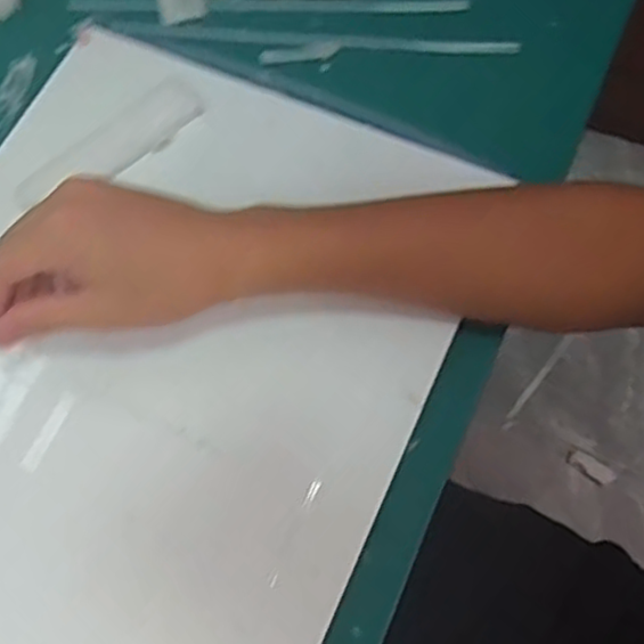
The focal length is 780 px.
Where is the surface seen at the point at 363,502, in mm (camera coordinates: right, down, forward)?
(20, 89, 399)

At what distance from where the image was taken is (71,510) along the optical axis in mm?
391

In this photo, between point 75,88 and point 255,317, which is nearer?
point 255,317

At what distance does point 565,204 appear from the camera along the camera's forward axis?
14.77 inches

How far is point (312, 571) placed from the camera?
0.387 metres

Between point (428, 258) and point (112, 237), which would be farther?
point (428, 258)

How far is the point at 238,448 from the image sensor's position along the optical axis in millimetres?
400

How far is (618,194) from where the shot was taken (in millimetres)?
381

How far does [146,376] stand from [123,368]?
1.3 centimetres

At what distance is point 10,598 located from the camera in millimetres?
384

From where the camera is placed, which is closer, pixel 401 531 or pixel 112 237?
pixel 112 237

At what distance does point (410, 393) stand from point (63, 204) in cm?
19.7

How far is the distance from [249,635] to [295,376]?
124mm

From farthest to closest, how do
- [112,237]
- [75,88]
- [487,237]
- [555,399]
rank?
[555,399] > [75,88] > [487,237] > [112,237]

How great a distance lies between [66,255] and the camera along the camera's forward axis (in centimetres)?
34.9

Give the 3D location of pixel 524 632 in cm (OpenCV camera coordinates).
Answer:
(12.2, 18.6, 49.3)

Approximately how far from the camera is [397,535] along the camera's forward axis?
0.396m

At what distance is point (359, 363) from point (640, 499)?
854mm

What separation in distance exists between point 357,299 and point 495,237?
0.077 meters

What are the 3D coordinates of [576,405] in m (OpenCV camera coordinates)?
(0.375, 0.121, 1.174)

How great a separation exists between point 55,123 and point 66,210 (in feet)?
0.521

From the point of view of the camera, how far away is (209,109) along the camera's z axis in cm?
47.5

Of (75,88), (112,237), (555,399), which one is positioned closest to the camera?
(112,237)
